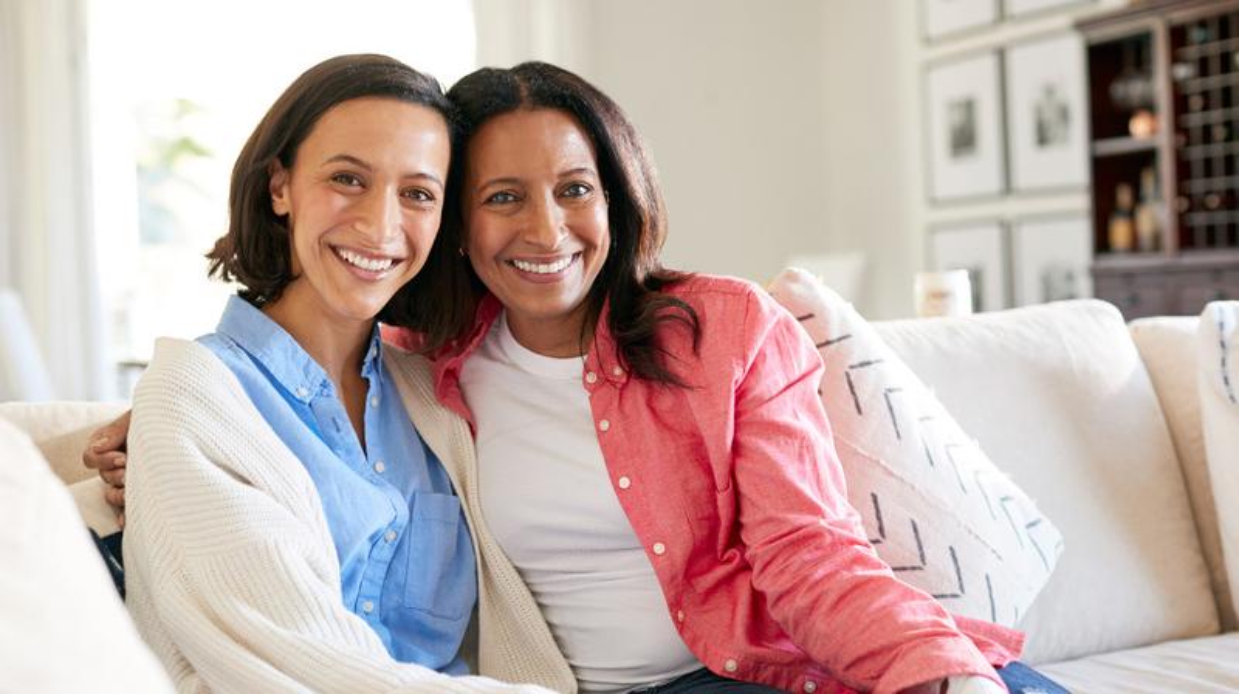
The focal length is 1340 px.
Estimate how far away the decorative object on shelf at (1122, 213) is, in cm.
516.0
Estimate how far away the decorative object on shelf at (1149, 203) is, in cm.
506.2
